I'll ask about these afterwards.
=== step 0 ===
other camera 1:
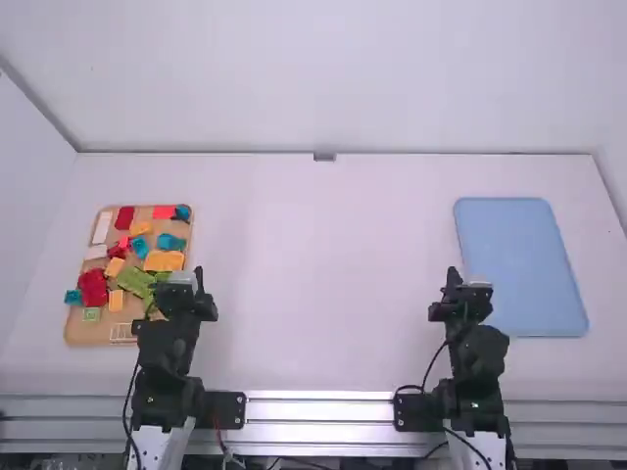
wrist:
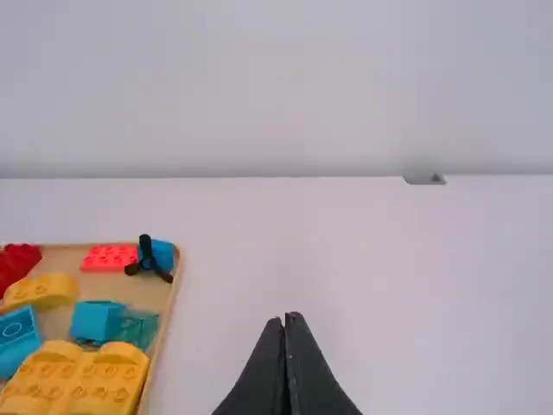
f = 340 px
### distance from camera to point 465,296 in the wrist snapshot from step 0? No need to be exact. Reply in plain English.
That's 35 cm.

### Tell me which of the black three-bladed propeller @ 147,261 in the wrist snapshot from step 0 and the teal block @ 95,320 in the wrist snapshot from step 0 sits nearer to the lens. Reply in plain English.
The teal block is nearer the lens.

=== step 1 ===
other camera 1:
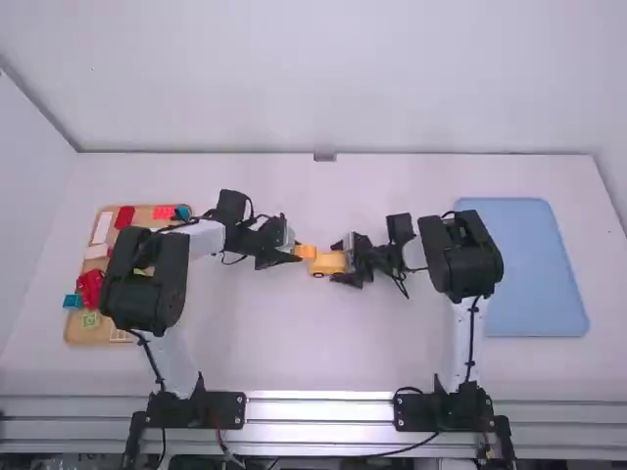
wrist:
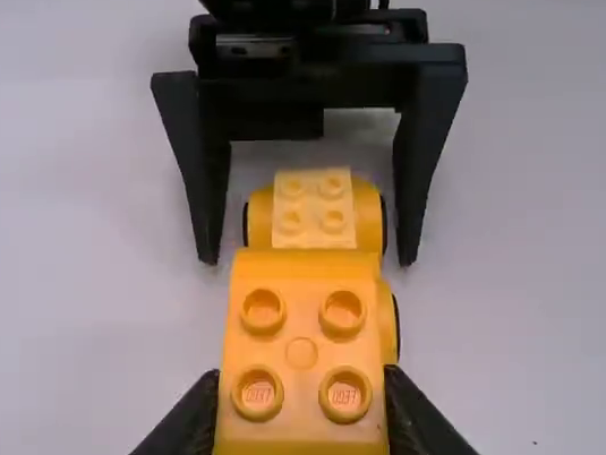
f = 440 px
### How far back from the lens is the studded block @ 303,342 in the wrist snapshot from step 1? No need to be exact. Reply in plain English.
9 cm, roughly.

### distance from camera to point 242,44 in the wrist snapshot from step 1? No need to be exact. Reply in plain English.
Roughly 19 cm.

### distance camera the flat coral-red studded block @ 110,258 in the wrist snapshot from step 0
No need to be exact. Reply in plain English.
Its depth is about 38 cm.

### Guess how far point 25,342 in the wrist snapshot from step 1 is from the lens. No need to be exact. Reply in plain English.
The camera is 19 cm from point 25,342 in the wrist snapshot from step 1.

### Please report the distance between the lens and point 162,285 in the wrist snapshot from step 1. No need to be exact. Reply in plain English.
I'd say 20 cm.

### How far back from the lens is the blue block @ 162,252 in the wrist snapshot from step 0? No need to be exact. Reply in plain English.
Maybe 36 cm.

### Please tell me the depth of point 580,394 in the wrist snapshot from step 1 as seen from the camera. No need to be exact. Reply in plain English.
16 cm or so.

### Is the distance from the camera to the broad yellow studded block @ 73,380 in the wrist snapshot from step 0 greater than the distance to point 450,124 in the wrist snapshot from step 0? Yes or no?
No

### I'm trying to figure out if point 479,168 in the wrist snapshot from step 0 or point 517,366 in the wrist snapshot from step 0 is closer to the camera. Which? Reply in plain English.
Looks like point 517,366 in the wrist snapshot from step 0.

